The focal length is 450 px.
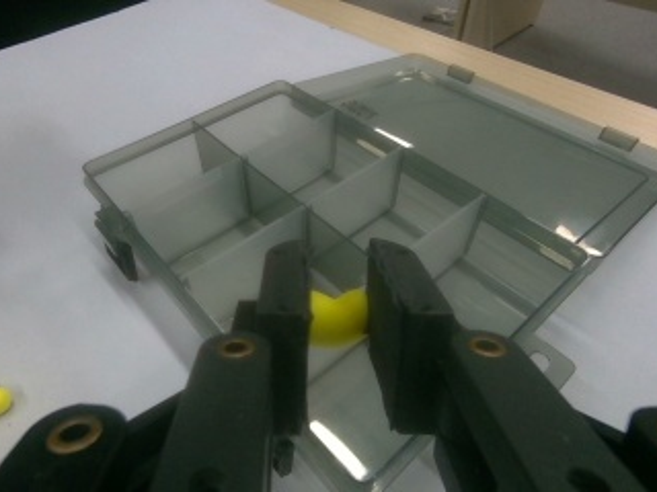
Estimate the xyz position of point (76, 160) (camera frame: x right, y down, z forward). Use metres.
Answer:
(-0.168, -0.057, 0.286)

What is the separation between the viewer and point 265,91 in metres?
0.268

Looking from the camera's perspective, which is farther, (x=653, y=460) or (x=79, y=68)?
(x=79, y=68)

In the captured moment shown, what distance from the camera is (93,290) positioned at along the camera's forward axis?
216mm

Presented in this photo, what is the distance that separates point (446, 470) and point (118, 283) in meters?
0.194

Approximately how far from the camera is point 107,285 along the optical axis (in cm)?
21.8

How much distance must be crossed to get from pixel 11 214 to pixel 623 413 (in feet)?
1.060

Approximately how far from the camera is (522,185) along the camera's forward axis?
269mm

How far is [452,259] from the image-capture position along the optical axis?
0.222 m

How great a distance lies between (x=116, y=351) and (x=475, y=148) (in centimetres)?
23.8

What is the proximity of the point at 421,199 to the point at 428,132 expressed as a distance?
0.273 feet

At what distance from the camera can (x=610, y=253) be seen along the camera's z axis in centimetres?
23.7

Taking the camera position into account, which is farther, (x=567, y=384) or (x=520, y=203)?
(x=520, y=203)

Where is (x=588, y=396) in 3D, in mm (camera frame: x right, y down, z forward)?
(104, 61, 186)

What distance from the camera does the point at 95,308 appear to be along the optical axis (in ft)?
0.686

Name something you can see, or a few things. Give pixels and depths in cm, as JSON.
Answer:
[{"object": "yellow capsule", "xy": [337, 316], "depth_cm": 9.0}]

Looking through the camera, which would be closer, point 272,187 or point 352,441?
point 352,441

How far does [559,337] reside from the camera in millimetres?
204
